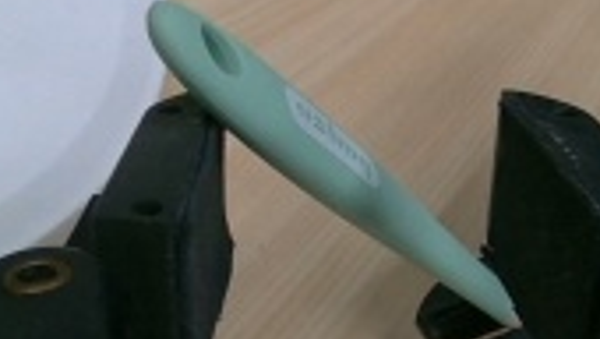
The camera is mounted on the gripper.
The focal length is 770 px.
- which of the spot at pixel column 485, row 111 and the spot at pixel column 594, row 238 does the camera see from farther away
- The spot at pixel column 485, row 111.
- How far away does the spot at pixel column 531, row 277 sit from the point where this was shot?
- About 9.8 cm.
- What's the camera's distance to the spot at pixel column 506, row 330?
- About 17.7 cm.
